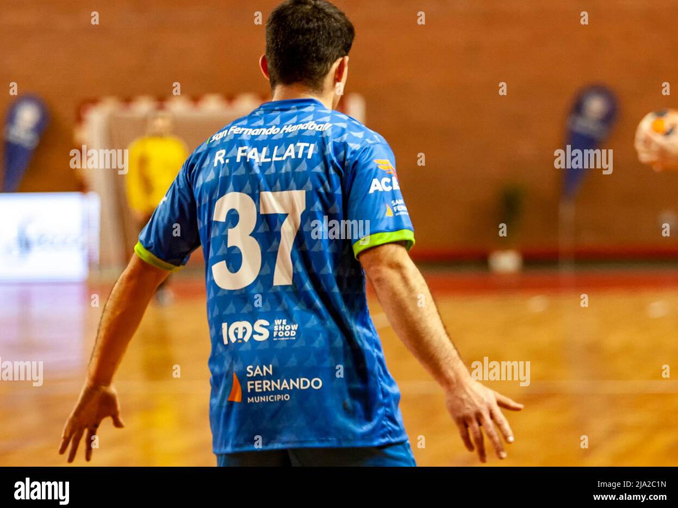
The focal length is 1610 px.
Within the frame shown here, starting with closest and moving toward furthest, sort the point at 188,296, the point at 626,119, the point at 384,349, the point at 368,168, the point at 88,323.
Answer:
the point at 368,168, the point at 384,349, the point at 88,323, the point at 188,296, the point at 626,119

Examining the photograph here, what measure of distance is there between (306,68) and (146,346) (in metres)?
10.9

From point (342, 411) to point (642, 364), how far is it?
9.22 metres

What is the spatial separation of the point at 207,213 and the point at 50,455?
4.55 meters

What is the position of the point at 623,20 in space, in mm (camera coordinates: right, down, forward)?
(4708, -3863, 26563)

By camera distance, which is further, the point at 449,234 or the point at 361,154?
the point at 449,234

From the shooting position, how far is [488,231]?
89.1 feet

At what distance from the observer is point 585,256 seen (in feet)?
88.3

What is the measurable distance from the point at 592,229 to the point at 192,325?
11840mm

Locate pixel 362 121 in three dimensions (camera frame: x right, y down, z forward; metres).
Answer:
(0.41, -2.25, 27.25)

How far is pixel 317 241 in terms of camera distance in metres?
3.61

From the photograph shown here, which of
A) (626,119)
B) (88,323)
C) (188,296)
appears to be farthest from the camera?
(626,119)

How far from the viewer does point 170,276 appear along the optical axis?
23924 millimetres

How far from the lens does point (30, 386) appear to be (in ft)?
38.1

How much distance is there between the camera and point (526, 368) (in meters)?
12.3

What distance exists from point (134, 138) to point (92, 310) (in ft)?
20.6

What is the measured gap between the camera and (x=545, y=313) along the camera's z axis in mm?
18310

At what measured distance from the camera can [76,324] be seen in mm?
17283

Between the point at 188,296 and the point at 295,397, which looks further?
the point at 188,296

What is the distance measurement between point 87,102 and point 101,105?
1.36 feet

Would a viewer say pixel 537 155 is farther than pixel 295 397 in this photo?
Yes

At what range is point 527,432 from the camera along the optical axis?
28.8ft

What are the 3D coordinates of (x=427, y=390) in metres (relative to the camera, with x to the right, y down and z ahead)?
(0.61, 0.94, 11.07)
